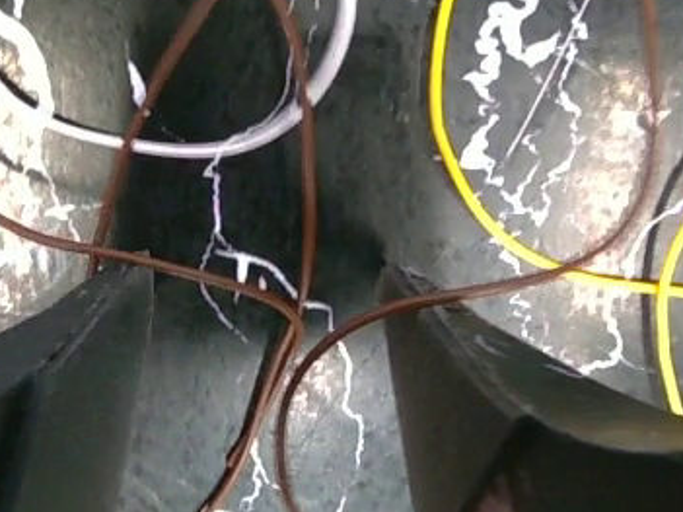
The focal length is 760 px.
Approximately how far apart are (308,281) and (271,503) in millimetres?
52

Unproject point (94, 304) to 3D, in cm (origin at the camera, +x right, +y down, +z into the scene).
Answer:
(-3.7, 0.7, 11.2)

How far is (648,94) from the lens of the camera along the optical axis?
153 millimetres

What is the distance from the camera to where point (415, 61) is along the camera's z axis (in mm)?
144

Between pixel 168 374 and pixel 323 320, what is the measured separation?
0.034 meters

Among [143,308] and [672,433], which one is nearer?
[672,433]

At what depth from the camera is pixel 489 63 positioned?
0.146m

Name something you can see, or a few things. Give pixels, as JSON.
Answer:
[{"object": "brown cable", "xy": [650, 57]}]

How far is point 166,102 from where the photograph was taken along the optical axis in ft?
0.457

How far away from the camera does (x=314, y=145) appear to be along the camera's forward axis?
14.6cm

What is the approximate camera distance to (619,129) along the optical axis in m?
0.155

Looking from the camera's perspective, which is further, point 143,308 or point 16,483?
point 143,308

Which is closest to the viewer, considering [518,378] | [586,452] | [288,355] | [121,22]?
[586,452]

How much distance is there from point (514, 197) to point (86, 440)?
94 mm

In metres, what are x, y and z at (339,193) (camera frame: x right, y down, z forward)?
(-0.001, -0.012, 0.150)

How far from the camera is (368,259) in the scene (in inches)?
6.14

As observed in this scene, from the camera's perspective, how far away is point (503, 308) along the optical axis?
6.46 inches
